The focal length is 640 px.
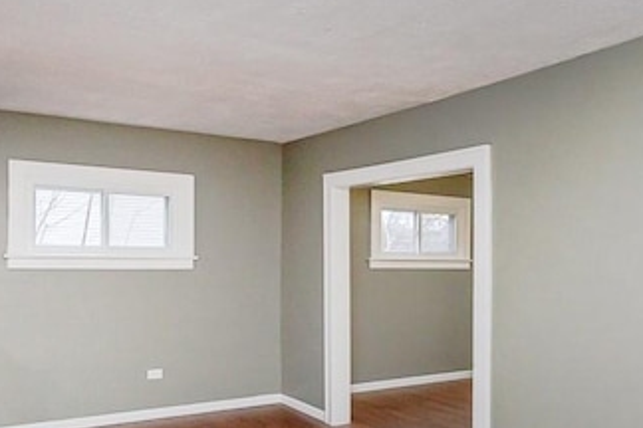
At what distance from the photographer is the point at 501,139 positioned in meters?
3.85

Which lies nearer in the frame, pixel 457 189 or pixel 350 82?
pixel 350 82

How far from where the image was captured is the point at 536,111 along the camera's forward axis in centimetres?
365

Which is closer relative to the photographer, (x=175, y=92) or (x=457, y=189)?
(x=175, y=92)

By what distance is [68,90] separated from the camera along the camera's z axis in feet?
14.0

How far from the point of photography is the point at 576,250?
11.0ft

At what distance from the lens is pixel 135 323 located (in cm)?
534

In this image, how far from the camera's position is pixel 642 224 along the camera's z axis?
10.1 feet

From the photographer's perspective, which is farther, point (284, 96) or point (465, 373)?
point (465, 373)

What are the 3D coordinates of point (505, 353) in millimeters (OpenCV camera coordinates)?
(1080, 826, 3694)

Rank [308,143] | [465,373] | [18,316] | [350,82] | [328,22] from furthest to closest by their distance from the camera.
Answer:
[465,373] > [308,143] > [18,316] > [350,82] > [328,22]

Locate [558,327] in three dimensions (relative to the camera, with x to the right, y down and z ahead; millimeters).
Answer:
(1288, 623, 3416)

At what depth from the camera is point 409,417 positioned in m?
5.51

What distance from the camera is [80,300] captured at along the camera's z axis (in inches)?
202

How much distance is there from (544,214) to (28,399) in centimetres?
399

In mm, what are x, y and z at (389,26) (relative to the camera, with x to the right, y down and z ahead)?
(320, -859, 3063)

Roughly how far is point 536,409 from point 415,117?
2.14 m

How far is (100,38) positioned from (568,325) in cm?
281

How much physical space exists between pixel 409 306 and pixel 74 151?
11.8ft

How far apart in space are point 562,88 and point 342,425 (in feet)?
10.5

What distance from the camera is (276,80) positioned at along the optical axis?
3960 millimetres

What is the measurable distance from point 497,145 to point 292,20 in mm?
1539

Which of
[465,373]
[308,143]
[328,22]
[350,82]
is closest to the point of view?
[328,22]
